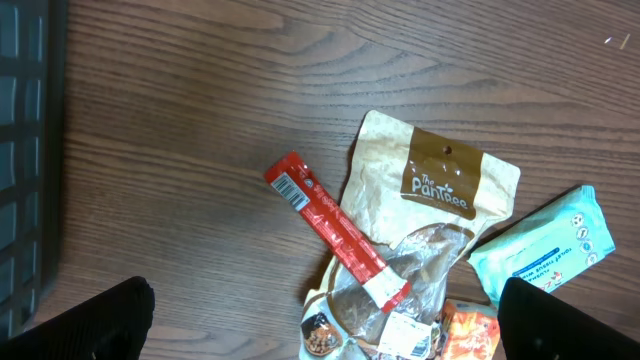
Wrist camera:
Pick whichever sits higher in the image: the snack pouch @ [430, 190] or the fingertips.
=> The snack pouch @ [430, 190].
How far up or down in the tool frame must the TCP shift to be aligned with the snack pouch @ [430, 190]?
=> Down 5.2 cm.
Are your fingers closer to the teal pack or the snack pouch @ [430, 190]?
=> The snack pouch.
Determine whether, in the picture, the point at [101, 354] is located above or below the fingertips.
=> Below.
